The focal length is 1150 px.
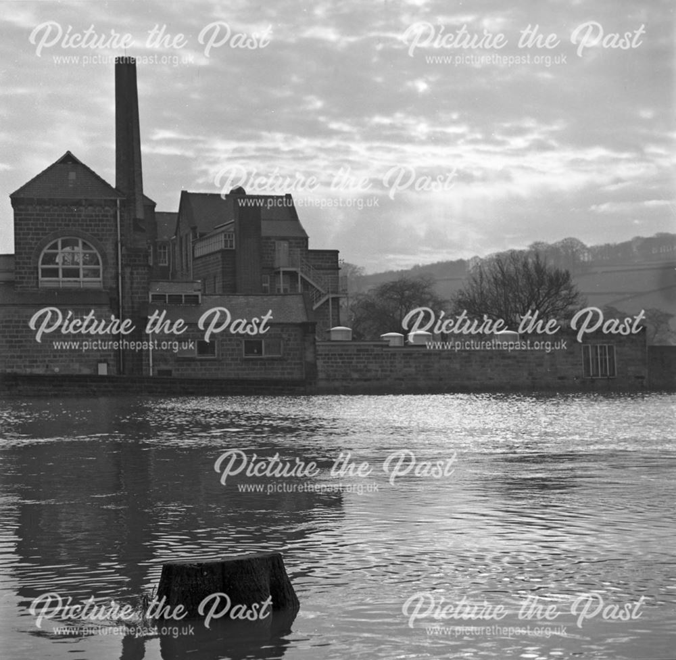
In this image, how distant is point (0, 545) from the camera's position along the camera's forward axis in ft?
32.6

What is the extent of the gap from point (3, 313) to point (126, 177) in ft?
36.9

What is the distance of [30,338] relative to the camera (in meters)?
50.5

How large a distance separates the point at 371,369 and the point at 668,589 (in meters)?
45.4

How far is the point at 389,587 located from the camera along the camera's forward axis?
26.7 ft

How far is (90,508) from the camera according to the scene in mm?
12297

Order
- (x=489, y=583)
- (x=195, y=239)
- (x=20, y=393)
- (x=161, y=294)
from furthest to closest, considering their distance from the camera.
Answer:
1. (x=195, y=239)
2. (x=161, y=294)
3. (x=20, y=393)
4. (x=489, y=583)

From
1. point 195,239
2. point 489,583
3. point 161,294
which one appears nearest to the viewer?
point 489,583

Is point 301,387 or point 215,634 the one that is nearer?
point 215,634

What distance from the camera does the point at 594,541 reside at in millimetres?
9867

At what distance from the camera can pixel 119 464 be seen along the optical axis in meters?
17.3

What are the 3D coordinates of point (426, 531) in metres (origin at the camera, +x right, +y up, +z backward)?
(0.81, -1.85, -10.52)

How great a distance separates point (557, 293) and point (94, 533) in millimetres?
71569

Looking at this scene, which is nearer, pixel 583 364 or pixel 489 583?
pixel 489 583

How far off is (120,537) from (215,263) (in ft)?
187

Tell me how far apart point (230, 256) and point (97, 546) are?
56328 mm

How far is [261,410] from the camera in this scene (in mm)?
34031

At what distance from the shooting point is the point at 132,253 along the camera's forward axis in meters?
52.5

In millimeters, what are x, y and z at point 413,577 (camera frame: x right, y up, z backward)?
(559, -1833, -8500)

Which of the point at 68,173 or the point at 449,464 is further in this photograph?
the point at 68,173

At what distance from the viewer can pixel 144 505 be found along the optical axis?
12594 millimetres

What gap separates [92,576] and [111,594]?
0.67m

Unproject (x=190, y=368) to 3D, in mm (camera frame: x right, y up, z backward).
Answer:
(-6662, -1753, -51688)
